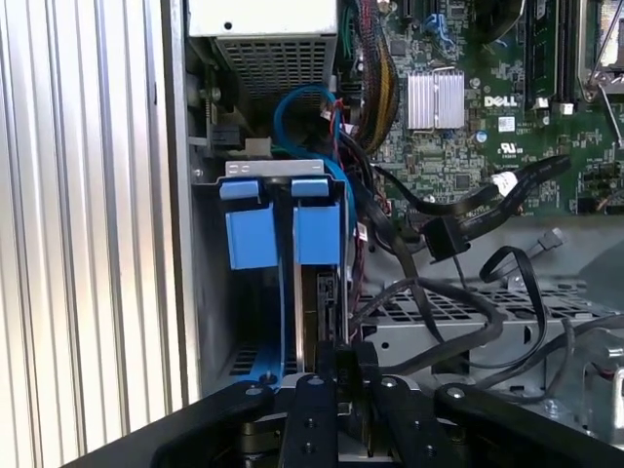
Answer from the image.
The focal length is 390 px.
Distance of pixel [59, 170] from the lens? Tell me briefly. 32.4 cm from the camera.
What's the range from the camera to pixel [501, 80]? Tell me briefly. Close to 30.1 cm.
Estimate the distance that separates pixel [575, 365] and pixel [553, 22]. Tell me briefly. They're about 23.5 cm apart.
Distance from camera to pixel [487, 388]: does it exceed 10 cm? yes
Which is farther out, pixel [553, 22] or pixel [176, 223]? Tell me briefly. Looks like pixel [553, 22].
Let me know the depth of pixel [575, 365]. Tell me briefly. About 20.5 cm.
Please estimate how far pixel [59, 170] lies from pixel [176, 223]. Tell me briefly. I'd say 23.1 cm.
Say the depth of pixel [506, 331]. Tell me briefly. I'd say 23.8 cm.
